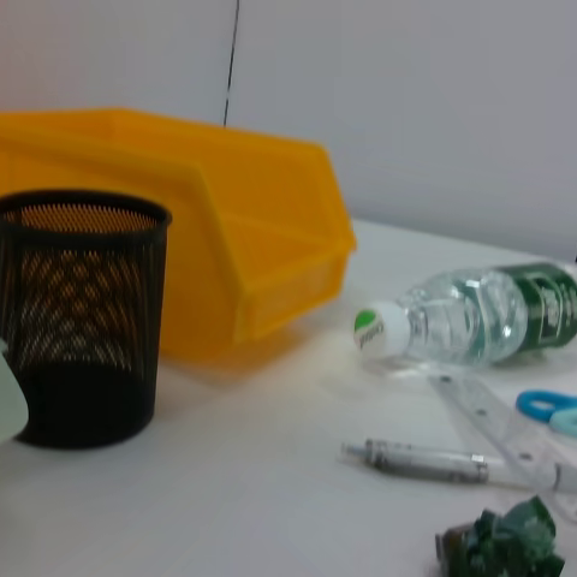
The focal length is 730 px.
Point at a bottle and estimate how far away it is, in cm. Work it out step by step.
Location: (470, 315)
Edge pixels: (466, 269), (474, 365)
Span in the image = √((474 - 466)² + (365 - 269)²) = 96 px
Real span ≈ 5.7 cm
Distance from the camera = focal length × real span / span in the image = 730 × 5.7 / 96 = 43.3 cm
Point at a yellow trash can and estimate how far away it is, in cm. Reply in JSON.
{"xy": [262, 239], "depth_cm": 50.1}
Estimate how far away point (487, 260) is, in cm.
69.3
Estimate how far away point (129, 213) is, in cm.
36.0
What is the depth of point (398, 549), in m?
0.285
